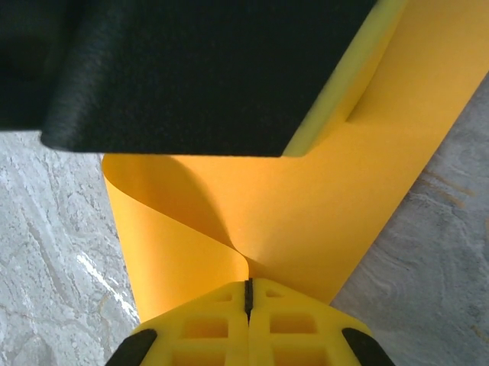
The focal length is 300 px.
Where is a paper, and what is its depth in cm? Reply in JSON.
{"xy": [302, 217], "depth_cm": 9.1}
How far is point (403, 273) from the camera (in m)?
0.082
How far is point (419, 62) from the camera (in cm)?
7.6
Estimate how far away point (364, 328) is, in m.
0.063
